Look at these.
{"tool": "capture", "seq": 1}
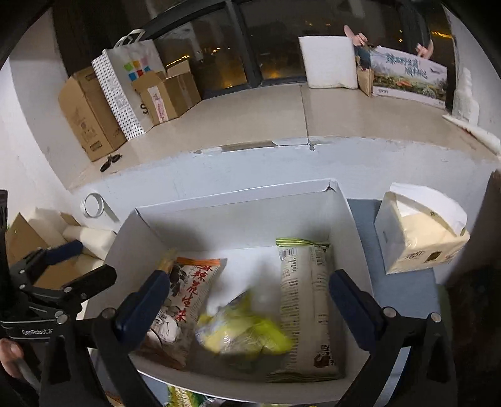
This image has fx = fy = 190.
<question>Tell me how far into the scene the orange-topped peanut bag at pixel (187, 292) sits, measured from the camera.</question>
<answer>around 9.0 inches</answer>
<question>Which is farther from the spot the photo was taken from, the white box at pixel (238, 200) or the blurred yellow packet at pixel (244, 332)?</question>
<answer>the white box</answer>
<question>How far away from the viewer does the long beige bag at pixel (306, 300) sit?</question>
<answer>around 7.3 inches</answer>
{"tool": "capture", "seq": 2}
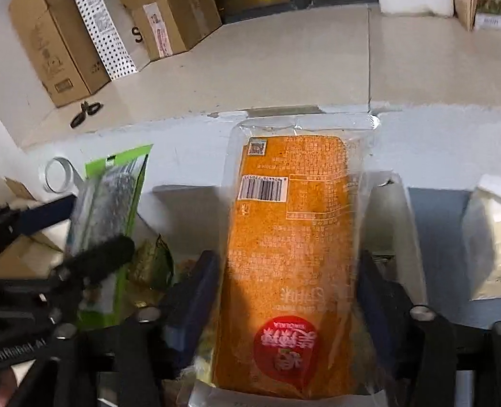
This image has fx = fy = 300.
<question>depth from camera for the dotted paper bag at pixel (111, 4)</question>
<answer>around 20.8 inches</answer>
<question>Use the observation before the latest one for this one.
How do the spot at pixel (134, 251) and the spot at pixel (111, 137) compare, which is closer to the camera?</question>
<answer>the spot at pixel (134, 251)</answer>
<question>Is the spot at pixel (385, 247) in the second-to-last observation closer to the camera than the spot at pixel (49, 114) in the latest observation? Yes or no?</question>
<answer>yes</answer>
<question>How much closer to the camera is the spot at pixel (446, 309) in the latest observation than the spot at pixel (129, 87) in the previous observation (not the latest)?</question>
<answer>10.0 inches</answer>
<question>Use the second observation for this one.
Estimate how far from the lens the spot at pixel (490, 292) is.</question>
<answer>around 7.7 inches</answer>
